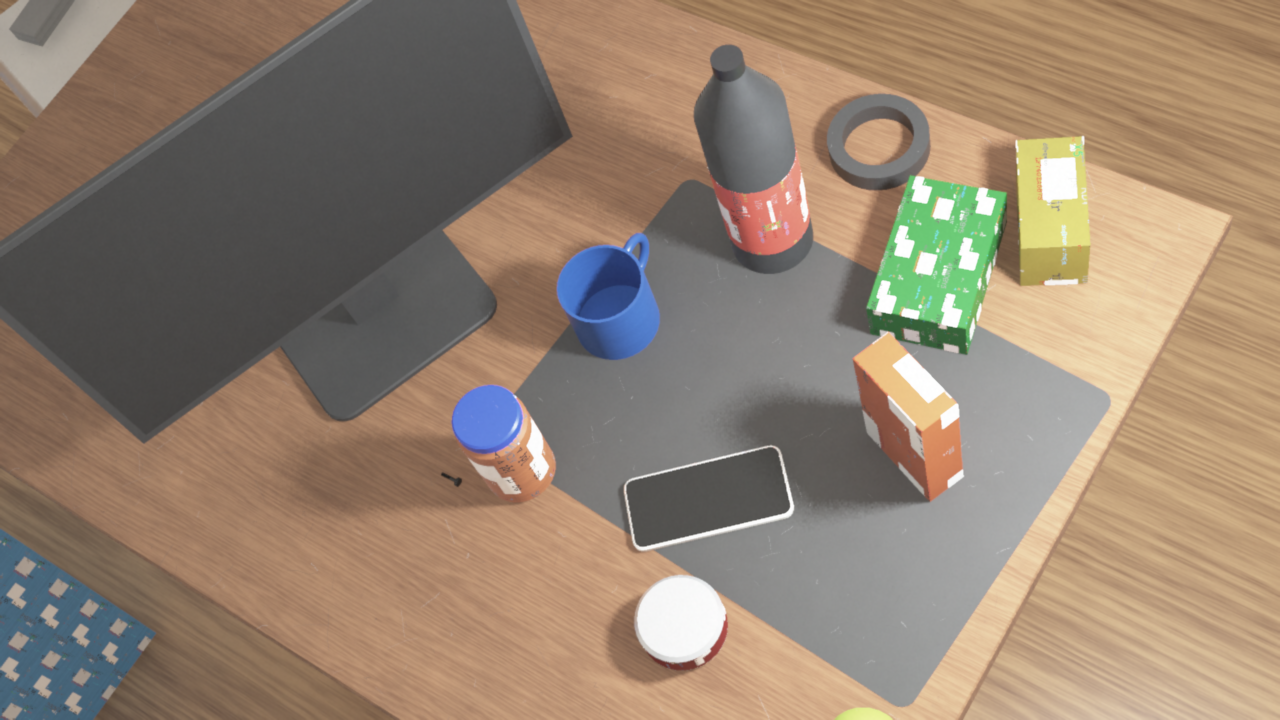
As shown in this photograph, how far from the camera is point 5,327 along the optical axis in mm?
1880

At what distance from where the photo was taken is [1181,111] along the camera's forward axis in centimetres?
255.0

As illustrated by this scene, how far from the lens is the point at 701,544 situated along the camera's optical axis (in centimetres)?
158.0

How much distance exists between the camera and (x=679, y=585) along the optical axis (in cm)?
152.8

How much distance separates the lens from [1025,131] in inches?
102.03

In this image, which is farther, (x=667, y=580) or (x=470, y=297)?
(x=470, y=297)

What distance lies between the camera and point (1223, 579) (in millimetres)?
2202

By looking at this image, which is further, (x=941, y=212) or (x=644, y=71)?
(x=644, y=71)

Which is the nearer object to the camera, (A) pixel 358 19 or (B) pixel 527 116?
(A) pixel 358 19

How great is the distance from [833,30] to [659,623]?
1.52m

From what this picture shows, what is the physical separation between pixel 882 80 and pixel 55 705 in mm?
1617

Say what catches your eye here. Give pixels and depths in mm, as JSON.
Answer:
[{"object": "phone", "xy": [708, 498], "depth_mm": 1592}, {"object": "can", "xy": [681, 622], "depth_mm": 1511}]

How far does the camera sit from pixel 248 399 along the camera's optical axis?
1.77 metres

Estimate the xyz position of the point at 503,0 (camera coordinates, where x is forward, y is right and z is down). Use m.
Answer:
(1.539, -0.130, -0.341)

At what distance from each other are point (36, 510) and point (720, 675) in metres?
1.55

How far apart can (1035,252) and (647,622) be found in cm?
51.9

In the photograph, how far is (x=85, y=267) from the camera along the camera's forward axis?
145.9 cm

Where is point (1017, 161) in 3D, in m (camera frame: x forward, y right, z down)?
(1.618, 0.377, -0.198)
